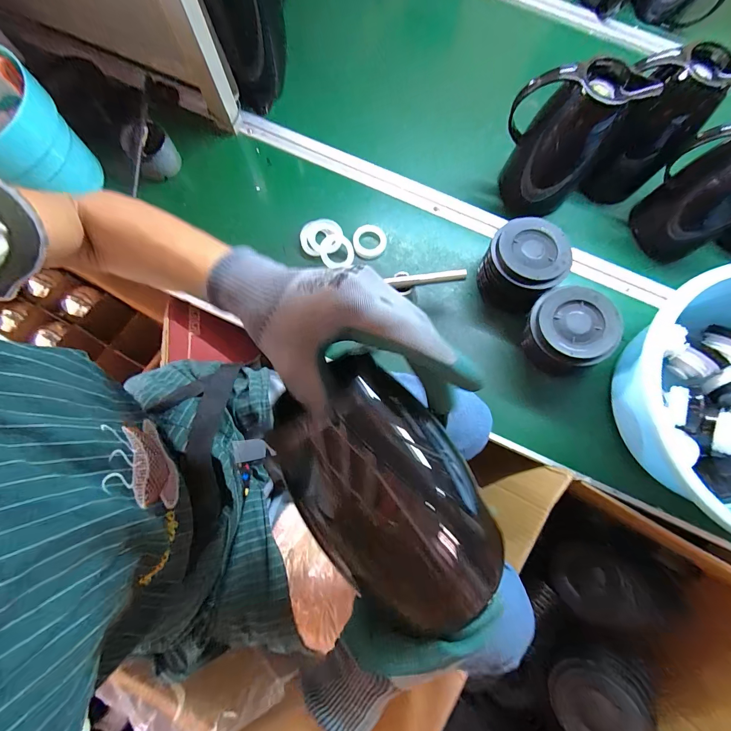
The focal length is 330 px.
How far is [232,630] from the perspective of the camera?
1.335 ft

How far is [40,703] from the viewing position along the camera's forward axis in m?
0.169

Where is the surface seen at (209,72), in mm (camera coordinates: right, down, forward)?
(-258, -483, 549)

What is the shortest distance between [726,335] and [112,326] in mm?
1245

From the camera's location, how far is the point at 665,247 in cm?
59.5

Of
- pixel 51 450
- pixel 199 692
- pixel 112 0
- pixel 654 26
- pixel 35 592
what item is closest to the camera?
pixel 35 592

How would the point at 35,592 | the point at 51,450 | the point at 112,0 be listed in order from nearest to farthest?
the point at 35,592
the point at 51,450
the point at 112,0

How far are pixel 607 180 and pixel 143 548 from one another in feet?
2.721

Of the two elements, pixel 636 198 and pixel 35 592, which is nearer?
pixel 35 592

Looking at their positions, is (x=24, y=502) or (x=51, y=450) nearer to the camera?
(x=24, y=502)

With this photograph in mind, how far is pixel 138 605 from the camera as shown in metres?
0.297

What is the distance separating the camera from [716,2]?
2.236ft

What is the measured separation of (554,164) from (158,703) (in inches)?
37.90

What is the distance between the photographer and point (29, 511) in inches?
6.95

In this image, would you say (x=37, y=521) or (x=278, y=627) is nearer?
(x=37, y=521)

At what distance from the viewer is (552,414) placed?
1.932 feet

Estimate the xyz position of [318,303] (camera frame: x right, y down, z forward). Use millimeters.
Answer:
(-27, -36, 193)

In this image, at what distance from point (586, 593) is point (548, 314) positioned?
0.478 meters

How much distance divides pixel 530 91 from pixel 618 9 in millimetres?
507

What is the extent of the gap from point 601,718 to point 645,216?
0.803m

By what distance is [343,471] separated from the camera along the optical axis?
0.228 m

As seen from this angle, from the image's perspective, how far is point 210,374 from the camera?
49.0 cm

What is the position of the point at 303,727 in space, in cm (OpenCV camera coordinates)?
(-4.5, 26.2, 24.1)
